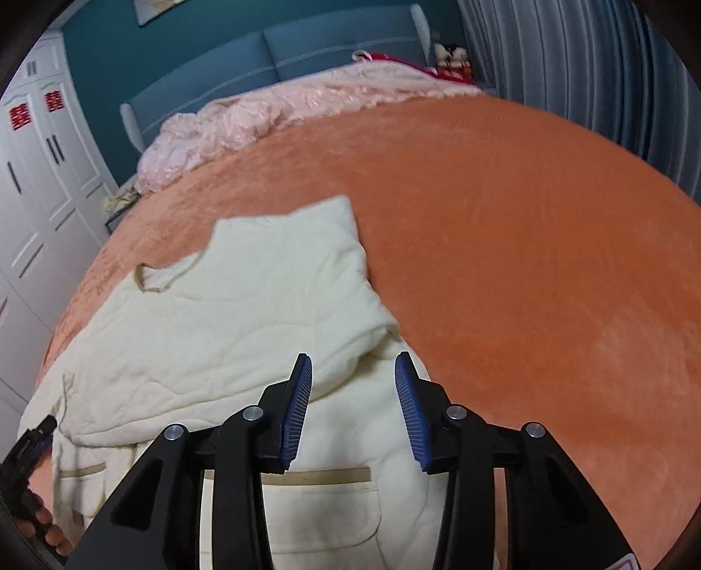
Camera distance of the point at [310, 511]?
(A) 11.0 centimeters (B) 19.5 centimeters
A
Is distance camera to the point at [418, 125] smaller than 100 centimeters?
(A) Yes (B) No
A
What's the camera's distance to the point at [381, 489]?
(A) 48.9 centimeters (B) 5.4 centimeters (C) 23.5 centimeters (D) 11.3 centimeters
D
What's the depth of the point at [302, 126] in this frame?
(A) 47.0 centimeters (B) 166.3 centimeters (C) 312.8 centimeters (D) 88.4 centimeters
D
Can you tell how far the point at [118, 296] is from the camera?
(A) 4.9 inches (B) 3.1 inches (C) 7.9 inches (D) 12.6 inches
D
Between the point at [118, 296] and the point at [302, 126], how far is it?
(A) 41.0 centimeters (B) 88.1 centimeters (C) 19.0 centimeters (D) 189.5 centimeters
B
